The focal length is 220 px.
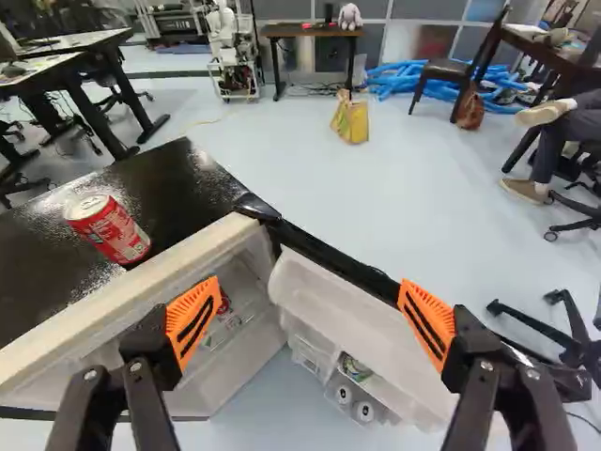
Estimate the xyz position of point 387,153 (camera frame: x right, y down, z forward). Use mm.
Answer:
(691, -723, 1986)

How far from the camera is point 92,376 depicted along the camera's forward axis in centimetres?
9.8

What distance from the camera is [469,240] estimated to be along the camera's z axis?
137.8 cm

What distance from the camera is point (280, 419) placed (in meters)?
0.847

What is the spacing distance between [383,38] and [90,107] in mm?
3102

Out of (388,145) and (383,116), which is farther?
(383,116)

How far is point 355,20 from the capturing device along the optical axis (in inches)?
87.54

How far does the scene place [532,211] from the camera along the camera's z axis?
1521 mm

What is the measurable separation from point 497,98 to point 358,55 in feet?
5.578

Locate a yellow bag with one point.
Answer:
(350,118)

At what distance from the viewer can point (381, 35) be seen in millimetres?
2661

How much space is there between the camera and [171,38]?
4.443m

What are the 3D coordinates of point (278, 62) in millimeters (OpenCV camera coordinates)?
(-395, -2206, 2838)

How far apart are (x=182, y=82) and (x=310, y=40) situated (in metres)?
1.975

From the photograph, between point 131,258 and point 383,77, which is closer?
point 131,258

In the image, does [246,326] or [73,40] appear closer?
[246,326]

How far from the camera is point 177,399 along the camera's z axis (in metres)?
0.717

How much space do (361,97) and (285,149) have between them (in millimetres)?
1478
